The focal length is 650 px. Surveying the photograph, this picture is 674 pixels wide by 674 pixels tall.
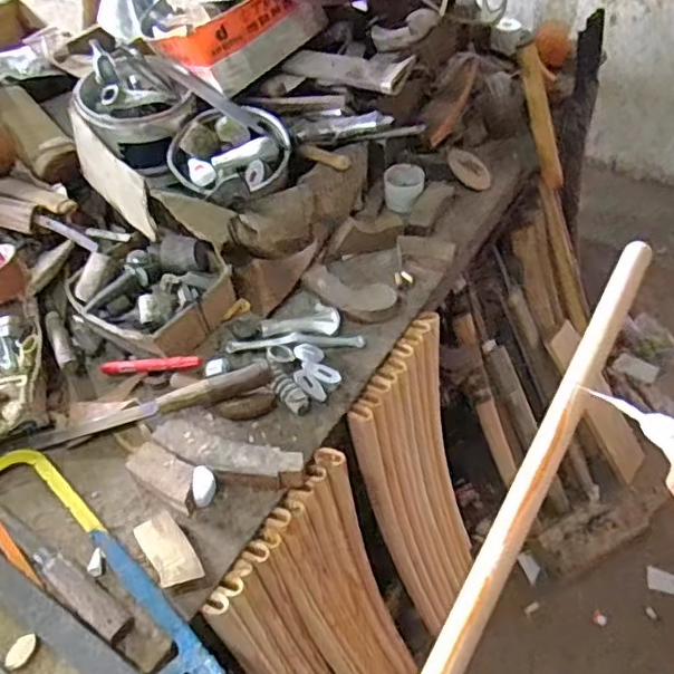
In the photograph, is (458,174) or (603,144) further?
(603,144)

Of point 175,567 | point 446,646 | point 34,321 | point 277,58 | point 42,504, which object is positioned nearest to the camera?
point 446,646

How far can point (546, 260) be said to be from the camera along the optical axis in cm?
136.6

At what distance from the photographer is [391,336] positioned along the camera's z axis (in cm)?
92.5

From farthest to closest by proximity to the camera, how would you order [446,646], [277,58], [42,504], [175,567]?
[277,58] > [42,504] > [175,567] > [446,646]

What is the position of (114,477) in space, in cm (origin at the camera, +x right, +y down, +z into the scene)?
(-26.8, 16.8, 78.2)

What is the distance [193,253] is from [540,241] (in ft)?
2.483

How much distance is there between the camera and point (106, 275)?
0.922 metres

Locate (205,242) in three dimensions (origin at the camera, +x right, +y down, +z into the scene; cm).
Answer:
(-18.5, -13.3, 91.9)

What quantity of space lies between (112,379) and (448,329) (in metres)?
0.688

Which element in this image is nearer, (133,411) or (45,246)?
(133,411)

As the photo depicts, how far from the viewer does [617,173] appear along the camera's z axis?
226.5 cm

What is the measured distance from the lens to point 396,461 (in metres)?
0.981

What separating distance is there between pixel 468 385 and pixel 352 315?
1.642ft

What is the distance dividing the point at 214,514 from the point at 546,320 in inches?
35.82

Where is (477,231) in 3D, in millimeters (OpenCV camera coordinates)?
(242, -182, 1123)

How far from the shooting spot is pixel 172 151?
3.181ft

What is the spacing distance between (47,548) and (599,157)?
215.0 centimetres

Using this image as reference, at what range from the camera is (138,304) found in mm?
886

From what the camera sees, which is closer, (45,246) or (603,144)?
(45,246)

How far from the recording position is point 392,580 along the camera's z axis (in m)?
1.167

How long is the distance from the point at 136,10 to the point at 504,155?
0.753m

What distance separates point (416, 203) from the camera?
1047mm
